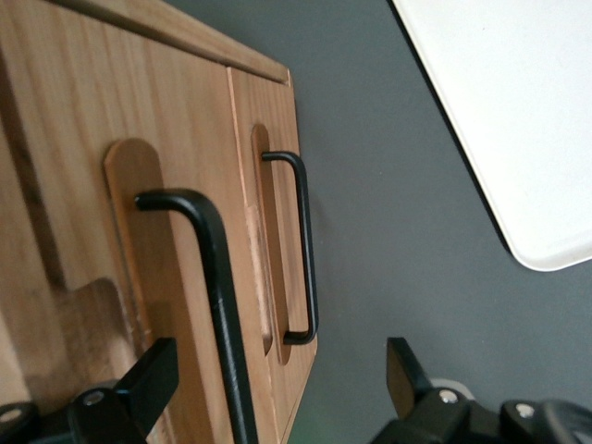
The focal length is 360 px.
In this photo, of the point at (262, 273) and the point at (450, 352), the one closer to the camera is the point at (262, 273).
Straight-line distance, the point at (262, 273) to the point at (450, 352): 27.9 cm.
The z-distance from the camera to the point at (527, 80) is 33.3 cm.
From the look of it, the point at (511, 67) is 33.4 cm from the camera.
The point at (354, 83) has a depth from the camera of 37.4 cm.
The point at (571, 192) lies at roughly 34.9 cm from the camera.
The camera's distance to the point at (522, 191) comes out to 35.9 cm.
